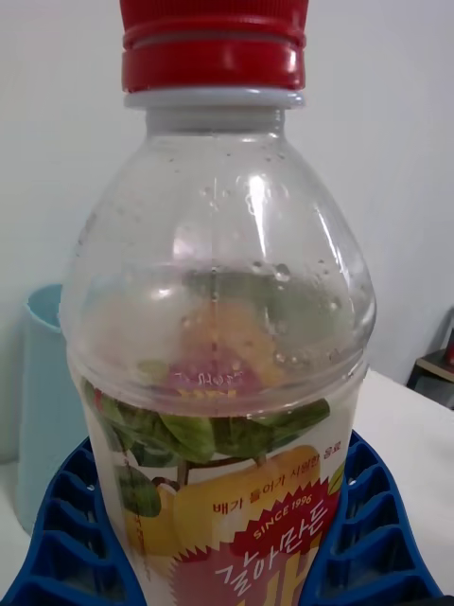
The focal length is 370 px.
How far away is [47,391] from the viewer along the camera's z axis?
0.302m

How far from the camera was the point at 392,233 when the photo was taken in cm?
90.4

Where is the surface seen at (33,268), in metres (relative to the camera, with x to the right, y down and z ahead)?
(-0.193, -0.037, 0.372)

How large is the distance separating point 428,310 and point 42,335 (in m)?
1.386

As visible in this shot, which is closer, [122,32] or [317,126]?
[122,32]

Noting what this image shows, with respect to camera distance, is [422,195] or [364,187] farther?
[422,195]

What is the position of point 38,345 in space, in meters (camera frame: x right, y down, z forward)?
(-0.149, 0.032, 0.295)

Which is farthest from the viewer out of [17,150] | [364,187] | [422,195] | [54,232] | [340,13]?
[422,195]

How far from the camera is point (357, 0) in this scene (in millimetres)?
530

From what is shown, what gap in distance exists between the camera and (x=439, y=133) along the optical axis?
86.9 cm

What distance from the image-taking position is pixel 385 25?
23.25 inches

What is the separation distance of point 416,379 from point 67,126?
160.4cm

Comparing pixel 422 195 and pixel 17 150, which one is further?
pixel 422 195

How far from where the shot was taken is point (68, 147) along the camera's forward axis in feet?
1.156

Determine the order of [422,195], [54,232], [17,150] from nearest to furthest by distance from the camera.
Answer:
[17,150] < [54,232] < [422,195]

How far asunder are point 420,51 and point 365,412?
0.697 metres

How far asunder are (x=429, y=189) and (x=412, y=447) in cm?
65.5

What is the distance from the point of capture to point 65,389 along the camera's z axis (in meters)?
0.295

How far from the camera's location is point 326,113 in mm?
579

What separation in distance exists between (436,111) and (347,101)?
14.15 inches

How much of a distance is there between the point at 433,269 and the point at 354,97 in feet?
2.618

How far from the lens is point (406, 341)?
130.8 centimetres

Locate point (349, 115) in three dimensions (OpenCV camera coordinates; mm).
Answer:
(207, -318, 618)
